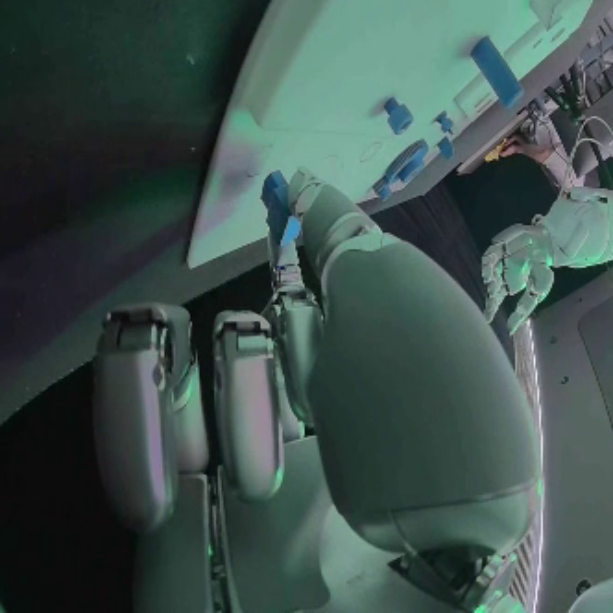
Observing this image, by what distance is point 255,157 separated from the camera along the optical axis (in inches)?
4.55

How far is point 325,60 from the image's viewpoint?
2.59 inches

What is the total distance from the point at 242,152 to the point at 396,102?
0.264ft

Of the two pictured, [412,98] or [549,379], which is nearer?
[412,98]

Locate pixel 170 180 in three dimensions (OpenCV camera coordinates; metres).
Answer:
(-0.062, -0.043, 0.098)

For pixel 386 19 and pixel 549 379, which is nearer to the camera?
pixel 386 19

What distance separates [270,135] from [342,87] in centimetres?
3.9

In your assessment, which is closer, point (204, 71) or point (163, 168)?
point (204, 71)

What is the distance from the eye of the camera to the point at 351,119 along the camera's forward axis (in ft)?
0.353

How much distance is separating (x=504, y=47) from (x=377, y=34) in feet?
0.621

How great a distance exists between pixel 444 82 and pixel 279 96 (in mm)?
129

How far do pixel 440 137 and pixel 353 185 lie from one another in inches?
6.17

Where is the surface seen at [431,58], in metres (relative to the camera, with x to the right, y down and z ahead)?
(0.059, -0.100, 0.089)

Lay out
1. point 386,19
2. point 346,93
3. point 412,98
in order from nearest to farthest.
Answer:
point 386,19, point 346,93, point 412,98

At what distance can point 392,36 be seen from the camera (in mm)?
67

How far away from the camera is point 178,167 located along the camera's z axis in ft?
0.311

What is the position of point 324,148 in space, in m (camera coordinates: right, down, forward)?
(0.009, -0.079, 0.144)

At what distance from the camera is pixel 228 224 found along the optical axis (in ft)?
0.514

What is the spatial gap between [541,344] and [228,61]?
2.703 m

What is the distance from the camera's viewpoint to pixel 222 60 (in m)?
0.067

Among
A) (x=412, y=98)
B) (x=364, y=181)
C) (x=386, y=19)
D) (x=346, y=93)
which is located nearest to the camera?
(x=386, y=19)

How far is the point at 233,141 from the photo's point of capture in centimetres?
9.6

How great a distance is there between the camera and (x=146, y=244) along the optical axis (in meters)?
0.121
